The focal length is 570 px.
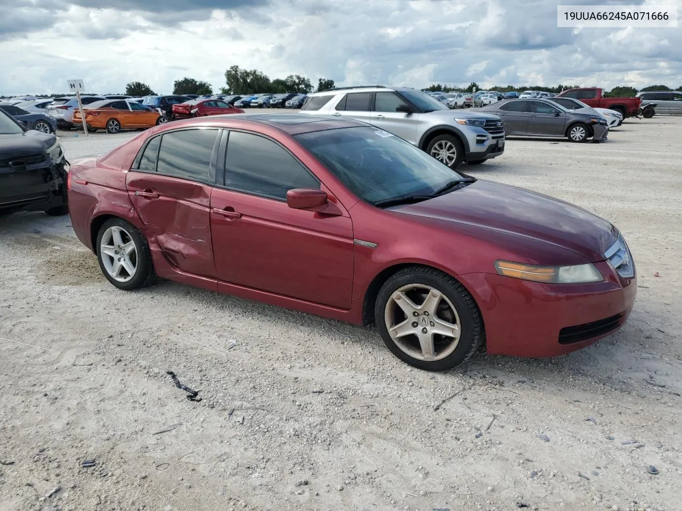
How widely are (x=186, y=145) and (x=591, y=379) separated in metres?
3.43

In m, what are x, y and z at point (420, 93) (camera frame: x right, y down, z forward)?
(1.77, -3.60, 12.77)

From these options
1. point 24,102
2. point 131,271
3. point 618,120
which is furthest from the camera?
point 24,102

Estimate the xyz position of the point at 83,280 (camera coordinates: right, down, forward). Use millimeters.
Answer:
(-2450, 241, 5453)

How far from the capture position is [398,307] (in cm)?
370

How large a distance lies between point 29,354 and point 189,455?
1.78 m

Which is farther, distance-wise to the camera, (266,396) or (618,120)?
(618,120)

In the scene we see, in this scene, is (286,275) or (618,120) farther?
(618,120)

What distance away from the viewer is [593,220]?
4.06m

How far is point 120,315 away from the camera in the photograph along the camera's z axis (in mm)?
4605

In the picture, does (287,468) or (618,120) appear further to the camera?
(618,120)

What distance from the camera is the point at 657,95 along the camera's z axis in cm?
3388

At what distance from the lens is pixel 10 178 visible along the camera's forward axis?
6801 millimetres

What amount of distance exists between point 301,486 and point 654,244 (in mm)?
5400

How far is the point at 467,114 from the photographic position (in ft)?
39.7

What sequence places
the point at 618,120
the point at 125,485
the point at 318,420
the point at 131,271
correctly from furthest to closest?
1. the point at 618,120
2. the point at 131,271
3. the point at 318,420
4. the point at 125,485

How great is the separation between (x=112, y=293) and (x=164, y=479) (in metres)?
2.79

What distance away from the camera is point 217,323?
4449mm

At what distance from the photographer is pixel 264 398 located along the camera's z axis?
3387mm

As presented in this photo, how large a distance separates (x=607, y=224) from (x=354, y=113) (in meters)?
9.01

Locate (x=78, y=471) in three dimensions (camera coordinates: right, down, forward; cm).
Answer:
(-126, 104, 275)

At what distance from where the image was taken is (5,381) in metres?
3.59

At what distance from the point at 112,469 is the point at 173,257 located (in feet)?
7.12
